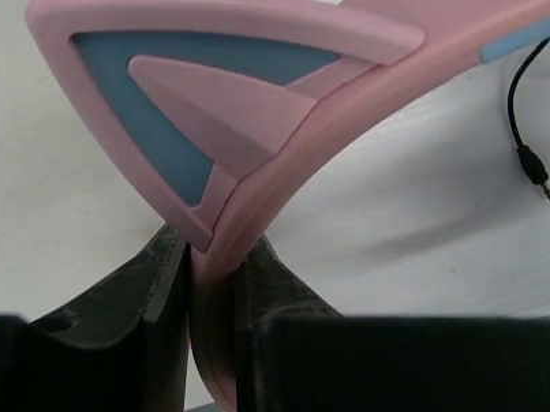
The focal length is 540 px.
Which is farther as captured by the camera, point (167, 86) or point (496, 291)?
point (496, 291)

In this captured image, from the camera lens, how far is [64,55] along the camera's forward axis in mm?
78

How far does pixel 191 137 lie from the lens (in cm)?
9.0

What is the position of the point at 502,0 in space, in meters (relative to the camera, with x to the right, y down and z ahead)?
(0.032, -0.029, 0.076)

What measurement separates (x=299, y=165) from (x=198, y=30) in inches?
1.10

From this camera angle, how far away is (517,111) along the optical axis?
263 mm

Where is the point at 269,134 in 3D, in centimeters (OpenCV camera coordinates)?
(-0.1, -1.2, 8.9)

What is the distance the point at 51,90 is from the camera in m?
0.244

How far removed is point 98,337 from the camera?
0.068 meters

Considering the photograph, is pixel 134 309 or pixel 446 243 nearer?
pixel 134 309

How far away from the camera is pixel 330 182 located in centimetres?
27.0

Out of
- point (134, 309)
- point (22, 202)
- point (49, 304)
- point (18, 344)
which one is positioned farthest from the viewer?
point (49, 304)

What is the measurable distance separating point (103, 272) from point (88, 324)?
21.8cm

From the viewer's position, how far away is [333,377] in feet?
0.108

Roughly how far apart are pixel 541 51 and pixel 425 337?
0.849ft

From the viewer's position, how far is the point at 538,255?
293mm

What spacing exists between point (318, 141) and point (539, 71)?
0.213 m

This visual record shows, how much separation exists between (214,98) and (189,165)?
15 millimetres

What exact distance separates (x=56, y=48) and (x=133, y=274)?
4.3cm

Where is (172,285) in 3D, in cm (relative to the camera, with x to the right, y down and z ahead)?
(-1.9, 1.5, 9.8)

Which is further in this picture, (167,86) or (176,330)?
(176,330)

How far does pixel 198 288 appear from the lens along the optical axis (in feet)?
0.367

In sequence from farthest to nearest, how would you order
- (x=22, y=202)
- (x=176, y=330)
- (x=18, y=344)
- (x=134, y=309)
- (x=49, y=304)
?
(x=49, y=304) > (x=22, y=202) > (x=176, y=330) > (x=134, y=309) > (x=18, y=344)
